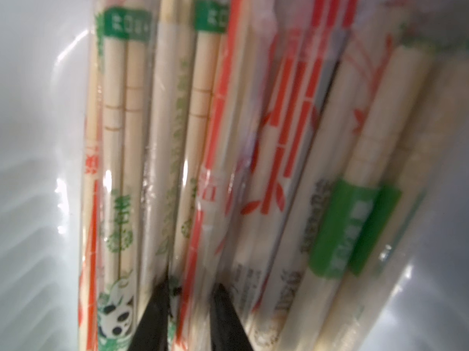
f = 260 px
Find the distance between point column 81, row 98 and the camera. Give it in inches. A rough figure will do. 3
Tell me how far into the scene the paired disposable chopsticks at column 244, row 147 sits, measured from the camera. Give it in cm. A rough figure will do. 7
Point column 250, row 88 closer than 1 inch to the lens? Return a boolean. False
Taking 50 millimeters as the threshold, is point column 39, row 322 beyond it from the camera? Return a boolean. True
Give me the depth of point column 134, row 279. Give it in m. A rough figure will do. 0.08
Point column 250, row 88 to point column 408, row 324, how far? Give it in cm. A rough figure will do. 9
